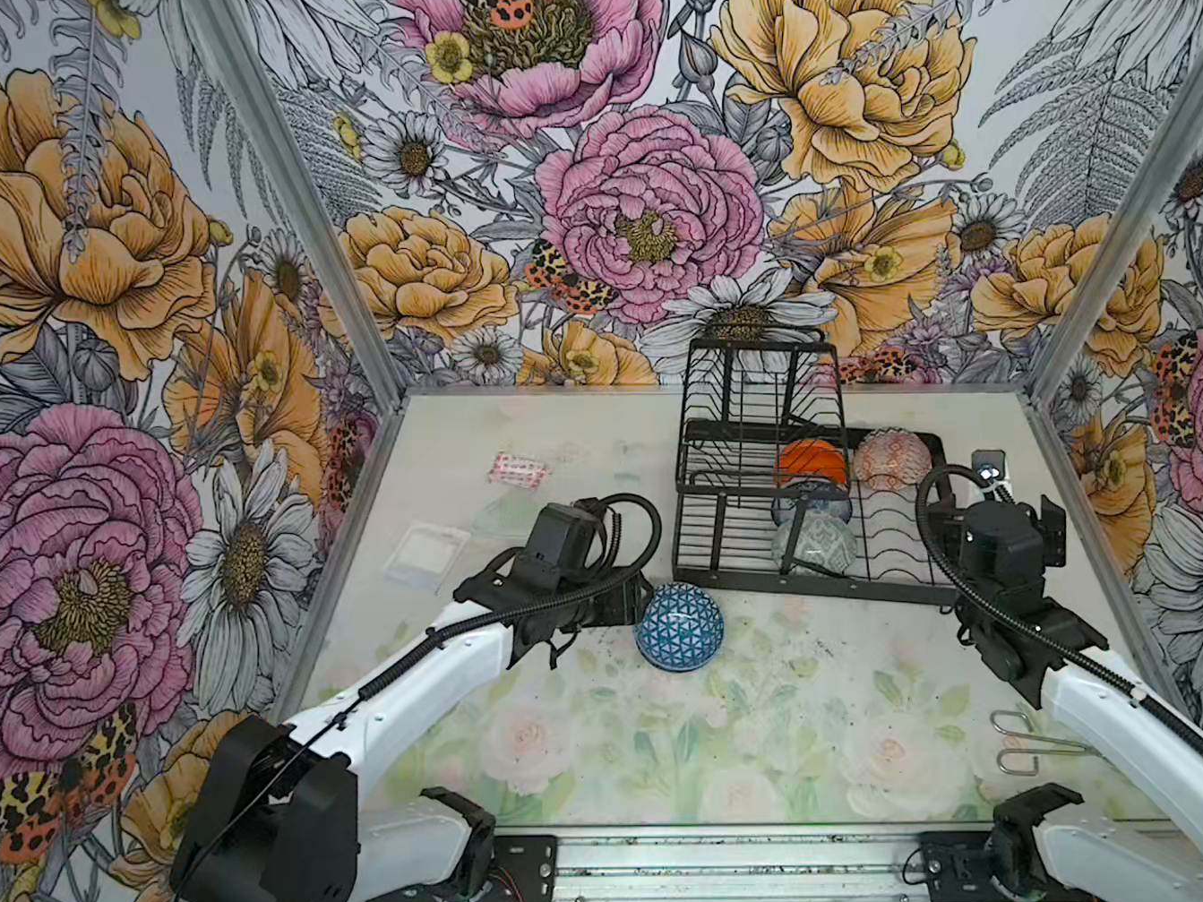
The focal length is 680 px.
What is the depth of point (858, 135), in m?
0.93
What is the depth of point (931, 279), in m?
1.10
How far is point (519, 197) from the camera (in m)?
0.99
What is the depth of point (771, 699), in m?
0.88
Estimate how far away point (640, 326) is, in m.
1.18
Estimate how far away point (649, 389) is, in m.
1.27
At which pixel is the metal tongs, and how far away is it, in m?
(993, 714), 0.868 m
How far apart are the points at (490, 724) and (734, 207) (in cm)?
79.0
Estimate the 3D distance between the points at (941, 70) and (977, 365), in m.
0.55
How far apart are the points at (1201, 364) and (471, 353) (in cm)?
111.5
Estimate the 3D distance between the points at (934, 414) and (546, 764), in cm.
85.5
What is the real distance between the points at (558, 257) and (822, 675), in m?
0.73
